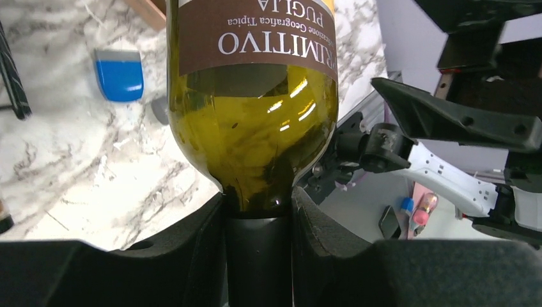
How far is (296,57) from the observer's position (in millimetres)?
93

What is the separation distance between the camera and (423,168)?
1.590 feet

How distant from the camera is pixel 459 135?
23.4cm

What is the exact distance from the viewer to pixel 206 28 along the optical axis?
0.093 meters

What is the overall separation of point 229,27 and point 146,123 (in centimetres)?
27.6

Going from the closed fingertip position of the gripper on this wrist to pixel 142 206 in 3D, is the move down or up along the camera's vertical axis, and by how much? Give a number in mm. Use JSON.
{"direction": "down", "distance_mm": 43}

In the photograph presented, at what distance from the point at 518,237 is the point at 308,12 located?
23.49 inches

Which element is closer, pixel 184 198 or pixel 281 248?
pixel 281 248

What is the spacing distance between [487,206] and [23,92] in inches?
27.04

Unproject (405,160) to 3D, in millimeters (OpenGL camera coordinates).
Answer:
(227, -6, -475)

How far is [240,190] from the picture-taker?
10.4 cm

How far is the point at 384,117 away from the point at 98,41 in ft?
2.095

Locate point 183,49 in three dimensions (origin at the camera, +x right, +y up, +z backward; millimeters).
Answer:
(-32, 38, -97)

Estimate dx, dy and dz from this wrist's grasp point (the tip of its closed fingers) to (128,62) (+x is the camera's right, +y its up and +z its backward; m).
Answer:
(-0.145, 0.117, -0.138)

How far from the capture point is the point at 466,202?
0.499 m

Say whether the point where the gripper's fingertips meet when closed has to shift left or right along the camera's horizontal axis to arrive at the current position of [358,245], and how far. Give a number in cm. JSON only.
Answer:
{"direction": "right", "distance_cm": 3.0}

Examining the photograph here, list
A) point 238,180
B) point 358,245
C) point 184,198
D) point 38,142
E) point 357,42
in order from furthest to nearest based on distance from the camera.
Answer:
point 357,42 > point 184,198 > point 38,142 > point 238,180 > point 358,245

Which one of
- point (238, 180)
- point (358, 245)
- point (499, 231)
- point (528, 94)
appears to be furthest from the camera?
point (499, 231)

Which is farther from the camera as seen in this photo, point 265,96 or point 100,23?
point 100,23

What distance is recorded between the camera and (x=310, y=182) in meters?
0.545

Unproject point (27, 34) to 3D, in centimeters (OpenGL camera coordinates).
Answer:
(-22.5, 11.2, -25.0)

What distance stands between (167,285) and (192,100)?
0.200ft

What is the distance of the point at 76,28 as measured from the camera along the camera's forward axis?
272mm

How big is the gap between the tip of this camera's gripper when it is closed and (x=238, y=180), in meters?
0.048

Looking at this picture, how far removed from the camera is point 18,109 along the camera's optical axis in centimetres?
25.1

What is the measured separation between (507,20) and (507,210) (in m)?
0.410
